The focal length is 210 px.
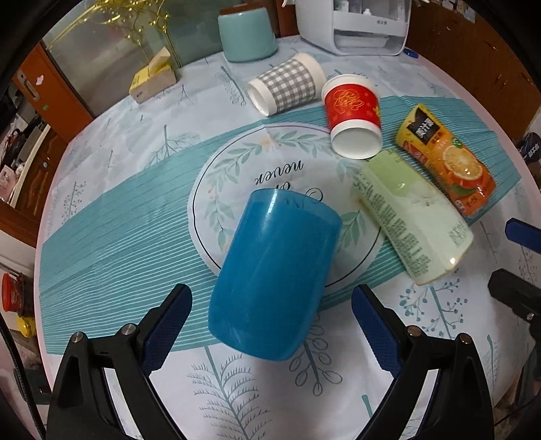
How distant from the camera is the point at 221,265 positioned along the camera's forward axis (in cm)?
17.9

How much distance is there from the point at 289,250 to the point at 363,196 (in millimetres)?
89

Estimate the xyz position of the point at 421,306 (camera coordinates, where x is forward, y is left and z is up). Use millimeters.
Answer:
(141, -138, -69)

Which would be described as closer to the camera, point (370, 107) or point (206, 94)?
point (370, 107)

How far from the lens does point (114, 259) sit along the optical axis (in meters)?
0.195

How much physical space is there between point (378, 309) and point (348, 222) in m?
0.108

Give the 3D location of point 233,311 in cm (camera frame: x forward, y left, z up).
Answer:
(11.2, 2.0, -4.7)

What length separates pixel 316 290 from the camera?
0.128m

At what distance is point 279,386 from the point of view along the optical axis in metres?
0.135

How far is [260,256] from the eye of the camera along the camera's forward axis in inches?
4.65

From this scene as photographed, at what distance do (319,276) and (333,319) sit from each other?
0.171 ft

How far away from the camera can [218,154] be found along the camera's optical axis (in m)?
0.229

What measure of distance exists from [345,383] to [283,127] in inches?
10.82

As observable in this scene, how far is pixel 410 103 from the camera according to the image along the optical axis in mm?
237

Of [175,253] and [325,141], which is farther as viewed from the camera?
[325,141]

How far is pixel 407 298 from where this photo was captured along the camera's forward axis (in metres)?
0.147

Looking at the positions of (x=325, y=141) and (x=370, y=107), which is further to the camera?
(x=325, y=141)

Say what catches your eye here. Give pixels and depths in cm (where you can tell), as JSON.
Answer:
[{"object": "teal canister", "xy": [247, 30]}, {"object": "red paper cup", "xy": [352, 118], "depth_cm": 16.2}, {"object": "grey checked cup", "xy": [287, 86], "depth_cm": 20.0}, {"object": "orange juice bottle", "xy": [446, 159]}, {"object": "blue plastic cup", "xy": [273, 273], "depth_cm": 11.6}, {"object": "tissue box", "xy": [154, 75], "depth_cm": 29.3}]
